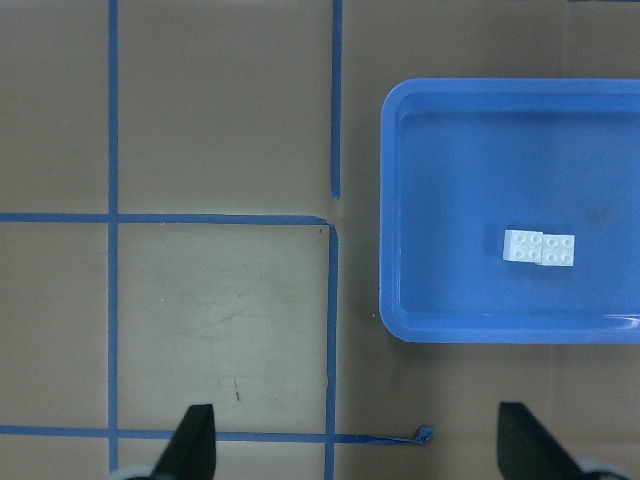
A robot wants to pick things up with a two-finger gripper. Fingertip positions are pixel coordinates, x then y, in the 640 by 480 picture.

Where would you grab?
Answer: [[533, 273], [537, 221]]

